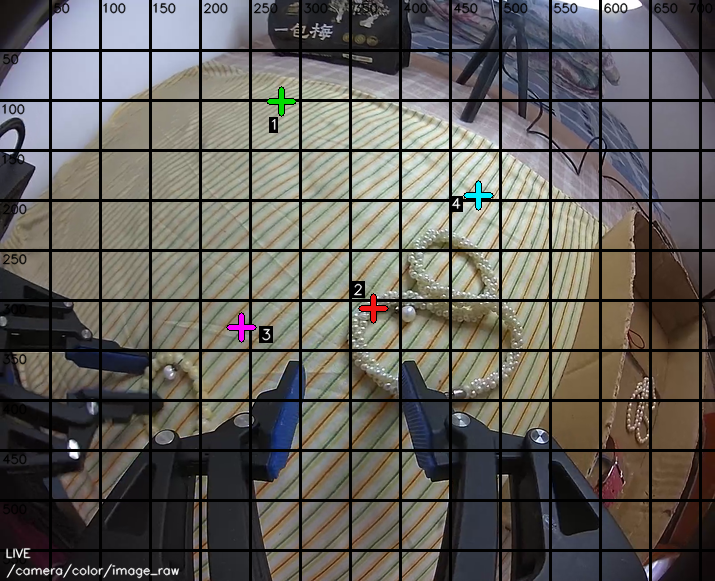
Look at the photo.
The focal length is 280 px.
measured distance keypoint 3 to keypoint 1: 25 centimetres.
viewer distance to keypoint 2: 15 centimetres.
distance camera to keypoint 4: 19 centimetres.
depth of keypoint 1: 24 centimetres.
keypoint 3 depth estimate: 14 centimetres.
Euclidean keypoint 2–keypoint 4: 13 centimetres.
